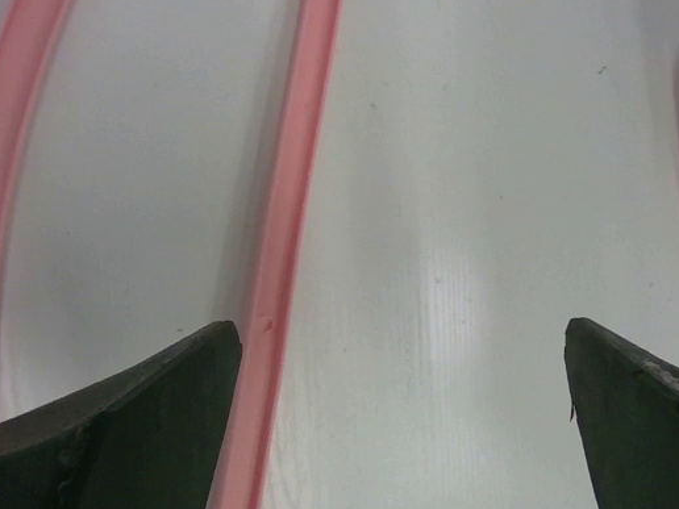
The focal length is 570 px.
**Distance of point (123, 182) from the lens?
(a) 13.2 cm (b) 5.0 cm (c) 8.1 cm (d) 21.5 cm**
d

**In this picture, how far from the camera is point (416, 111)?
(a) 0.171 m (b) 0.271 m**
b

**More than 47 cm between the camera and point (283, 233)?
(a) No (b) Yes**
a

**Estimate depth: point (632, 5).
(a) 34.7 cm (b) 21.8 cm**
a

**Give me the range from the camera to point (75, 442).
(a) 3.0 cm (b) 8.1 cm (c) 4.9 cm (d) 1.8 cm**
b

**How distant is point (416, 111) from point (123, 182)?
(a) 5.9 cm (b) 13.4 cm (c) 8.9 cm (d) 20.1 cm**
b

